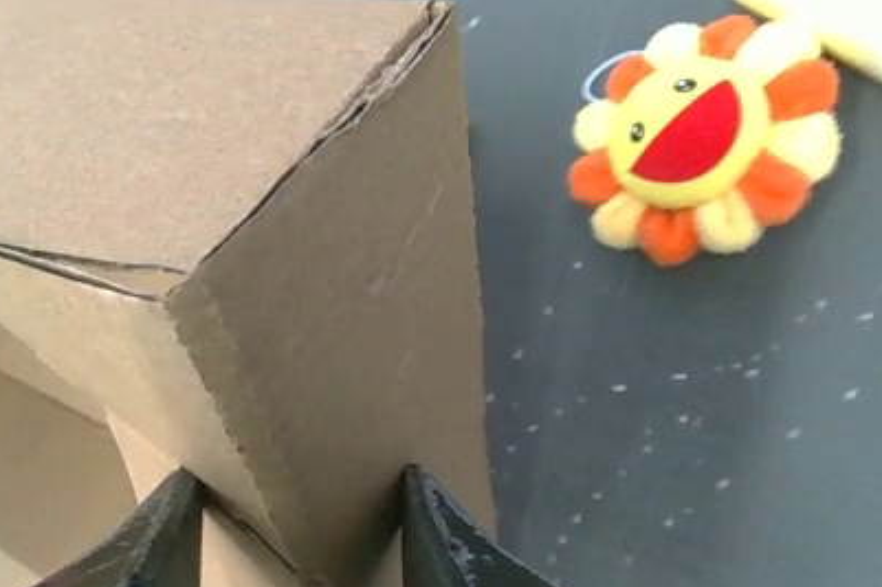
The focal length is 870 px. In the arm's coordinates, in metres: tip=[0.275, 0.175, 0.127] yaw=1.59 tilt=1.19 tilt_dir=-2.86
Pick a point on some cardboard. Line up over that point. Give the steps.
Cardboard: pixel (139, 234)
Where the gripper would land: (305, 491)
Gap right in the picture ≈ 0.012 m, ignoring height (the point only appears left of the landing spot because of the viewpoint)
Gap up in the picture ≈ 0.024 m
Picture right, in the arm's axes = (cos(yaw), sin(yaw)) = (cos(1.59), sin(1.59)) = (-0.019, 1.000)
Picture up, in the arm's axes = (-sin(yaw), cos(yaw)) = (-1.000, -0.019)
Move = gap right × picture right + gap up × picture up = 0.012 × (-0.019, 1.000) + 0.024 × (-1.000, -0.019) = (-0.024, 0.012) m
Target = tip + move = (0.275, 0.175) + (-0.024, 0.012) = (0.251, 0.187) m
Distance to move = √((-0.024)² + 0.012²) = 0.027 m
Lined up before the move (within 0.02 m)? 0.027 ≥ 0.02, so no
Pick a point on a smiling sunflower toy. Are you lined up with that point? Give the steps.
Smiling sunflower toy: pixel (711, 137)
Where the gripper would land: (305, 491)
Gap right in the picture ≈ 0.061 m
Gap up in the picture ≈ 0.092 m
Picture right, in the arm's axes = (cos(yaw), sin(yaw)) = (cos(1.59), sin(1.59)) = (-0.019, 1.000)
Picture up, in the arm's axes = (-sin(yaw), cos(yaw)) = (-1.000, -0.019)
Move = gap right × picture right + gap up × picture up = 0.061 × (-0.019, 1.000) + 0.092 × (-1.000, -0.019) = (-0.093, 0.059) m
Target = tip + move = (0.275, 0.175) + (-0.093, 0.059) = (0.182, 0.234) m
Distance to move = √((-0.093)² + 0.059²) = 0.110 m
Lined up (within 0.02 m)? 0.110 ≥ 0.02, so no
